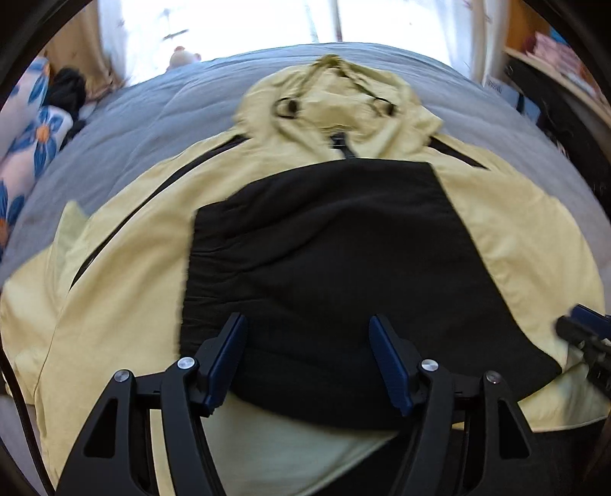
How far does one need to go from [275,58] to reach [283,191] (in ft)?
1.91

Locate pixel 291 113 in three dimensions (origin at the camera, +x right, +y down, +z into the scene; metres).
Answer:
(-0.014, -0.160, 0.225)

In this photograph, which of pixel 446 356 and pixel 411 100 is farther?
pixel 411 100

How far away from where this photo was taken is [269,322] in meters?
0.12

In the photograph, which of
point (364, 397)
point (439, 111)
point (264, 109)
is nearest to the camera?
point (364, 397)

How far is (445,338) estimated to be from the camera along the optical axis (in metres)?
0.11

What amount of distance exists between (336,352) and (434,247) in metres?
0.09

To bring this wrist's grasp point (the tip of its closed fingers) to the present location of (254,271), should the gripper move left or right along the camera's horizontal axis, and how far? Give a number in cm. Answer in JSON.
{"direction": "left", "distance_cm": 2.8}

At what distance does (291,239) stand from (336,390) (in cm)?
8.9

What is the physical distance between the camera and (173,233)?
14.5 cm

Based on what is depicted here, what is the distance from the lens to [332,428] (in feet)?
0.29

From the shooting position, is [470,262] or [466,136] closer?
[470,262]

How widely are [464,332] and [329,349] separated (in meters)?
0.08

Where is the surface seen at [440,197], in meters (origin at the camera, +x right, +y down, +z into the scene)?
(0.104, -0.046, 0.153)

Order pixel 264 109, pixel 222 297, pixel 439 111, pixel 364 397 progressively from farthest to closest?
pixel 439 111, pixel 264 109, pixel 222 297, pixel 364 397

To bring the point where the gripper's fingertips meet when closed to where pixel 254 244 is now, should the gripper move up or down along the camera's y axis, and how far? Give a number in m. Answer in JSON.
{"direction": "up", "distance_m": 0.043}

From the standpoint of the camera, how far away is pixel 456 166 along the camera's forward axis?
184mm

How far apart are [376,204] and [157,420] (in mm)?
190

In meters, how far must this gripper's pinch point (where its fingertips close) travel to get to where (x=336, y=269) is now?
0.03

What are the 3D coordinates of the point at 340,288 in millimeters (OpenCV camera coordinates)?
(19, 16, 126)

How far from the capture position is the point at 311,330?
0.12 m

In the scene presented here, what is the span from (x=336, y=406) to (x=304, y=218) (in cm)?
11.0

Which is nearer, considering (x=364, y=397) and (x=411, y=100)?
(x=364, y=397)

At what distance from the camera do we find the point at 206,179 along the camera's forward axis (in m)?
0.17

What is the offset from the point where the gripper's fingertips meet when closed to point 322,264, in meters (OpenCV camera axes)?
(0.011, -0.031, 0.003)

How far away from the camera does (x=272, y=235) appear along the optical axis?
0.472 feet

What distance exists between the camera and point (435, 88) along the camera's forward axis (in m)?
0.35
